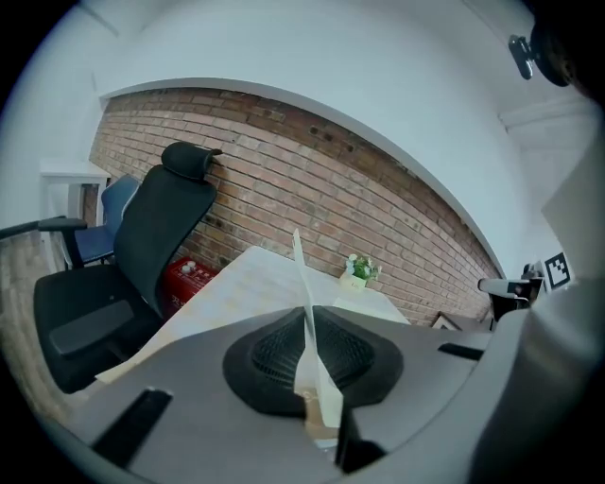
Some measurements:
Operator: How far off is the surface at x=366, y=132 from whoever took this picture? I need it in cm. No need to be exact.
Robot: 51 cm
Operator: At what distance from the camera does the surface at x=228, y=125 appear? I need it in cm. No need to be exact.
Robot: 55 cm
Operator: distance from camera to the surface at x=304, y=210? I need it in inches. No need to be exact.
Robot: 26 in
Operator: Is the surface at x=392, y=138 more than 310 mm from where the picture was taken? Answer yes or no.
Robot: yes
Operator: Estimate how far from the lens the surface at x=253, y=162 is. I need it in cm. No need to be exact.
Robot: 60 cm
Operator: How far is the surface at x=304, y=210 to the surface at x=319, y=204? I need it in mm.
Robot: 72 mm
